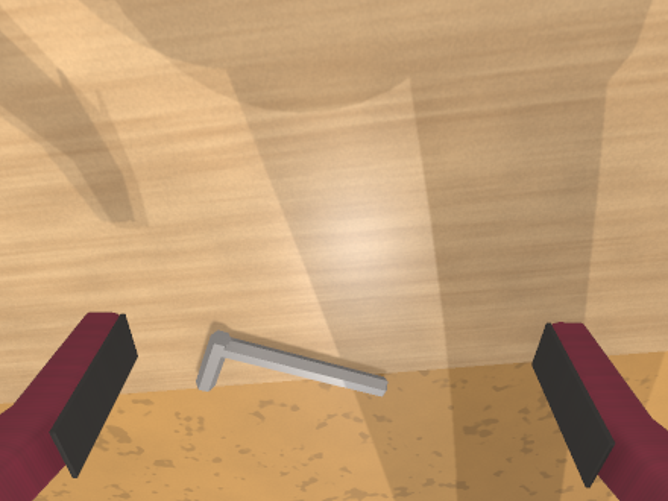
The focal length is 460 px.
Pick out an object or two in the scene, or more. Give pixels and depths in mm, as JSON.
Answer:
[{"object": "hex key", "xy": [281, 362], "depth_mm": 145}]

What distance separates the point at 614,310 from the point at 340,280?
3.28 inches

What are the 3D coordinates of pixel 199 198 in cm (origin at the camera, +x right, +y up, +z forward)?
(-3.4, 1.3, 11.7)

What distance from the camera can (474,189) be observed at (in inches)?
4.53

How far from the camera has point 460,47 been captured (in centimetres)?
9.6

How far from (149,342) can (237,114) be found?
0.08 meters

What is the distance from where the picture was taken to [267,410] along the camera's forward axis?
16.9 cm

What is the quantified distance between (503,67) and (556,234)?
49 mm

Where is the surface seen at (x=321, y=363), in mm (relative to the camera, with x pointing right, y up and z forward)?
(-4, -36, 149)

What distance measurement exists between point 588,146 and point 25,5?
12.5 centimetres

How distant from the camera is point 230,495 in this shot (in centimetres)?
20.3

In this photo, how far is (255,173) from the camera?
0.11 metres

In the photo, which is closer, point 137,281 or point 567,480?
point 137,281

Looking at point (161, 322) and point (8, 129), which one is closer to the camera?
point (8, 129)

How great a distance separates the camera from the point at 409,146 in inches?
4.28

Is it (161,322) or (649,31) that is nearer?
(649,31)

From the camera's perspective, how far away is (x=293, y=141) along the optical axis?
0.11 meters

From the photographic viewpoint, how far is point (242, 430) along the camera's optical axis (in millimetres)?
176
